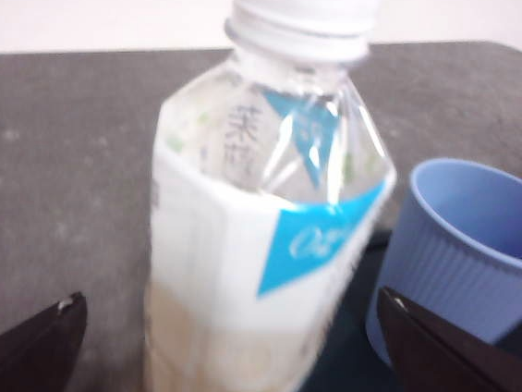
Question: In camera terms, does the TCP go up or down to point at the bottle @ (274, 172)?
A: down B: up
Answer: B

Question: Could you estimate how far the bottle @ (274, 172) is from the camera?
A: 143 millimeters B: 96 millimeters C: 65 millimeters D: 43 millimeters
Answer: B

Question: Which side of the fingers is the bottle @ (274, 172) on, and how far over in millimeters?
Answer: 9 millimeters to the right

